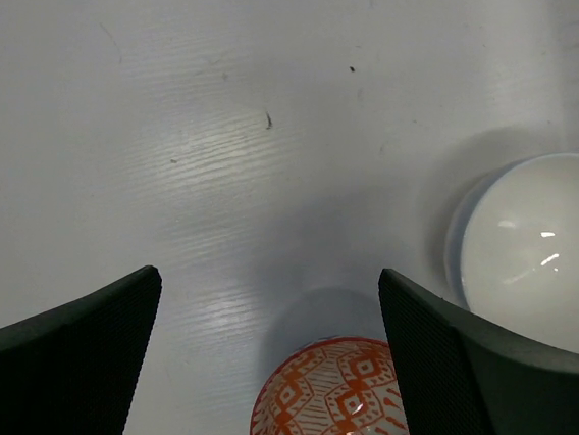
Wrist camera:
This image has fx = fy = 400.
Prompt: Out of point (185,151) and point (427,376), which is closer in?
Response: point (427,376)

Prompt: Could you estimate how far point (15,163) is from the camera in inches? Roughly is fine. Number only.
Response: 10

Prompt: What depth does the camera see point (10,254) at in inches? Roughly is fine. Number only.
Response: 10

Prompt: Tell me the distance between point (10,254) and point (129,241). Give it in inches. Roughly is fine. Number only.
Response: 3

